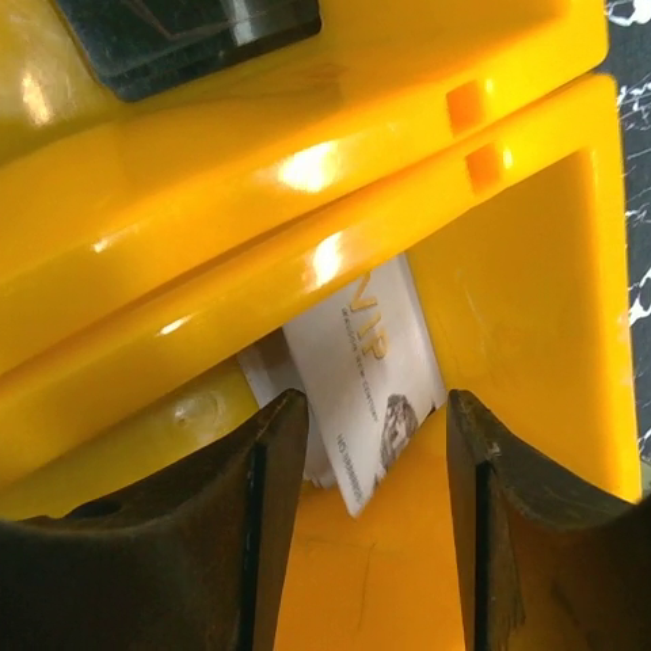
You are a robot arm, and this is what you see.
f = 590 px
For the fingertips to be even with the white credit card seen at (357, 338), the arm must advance 0.024 m.
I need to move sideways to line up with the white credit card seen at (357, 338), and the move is 0.005 m left.
